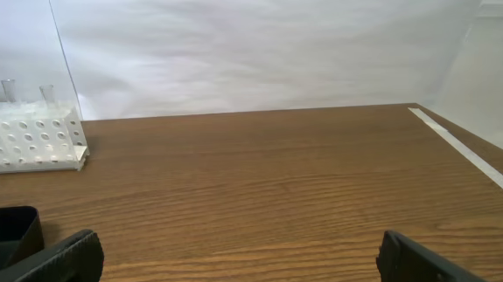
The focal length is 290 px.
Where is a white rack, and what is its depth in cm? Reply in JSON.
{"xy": [25, 138], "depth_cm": 40.0}
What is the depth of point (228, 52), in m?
0.57
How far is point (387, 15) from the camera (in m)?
0.58
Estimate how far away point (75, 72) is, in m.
0.54
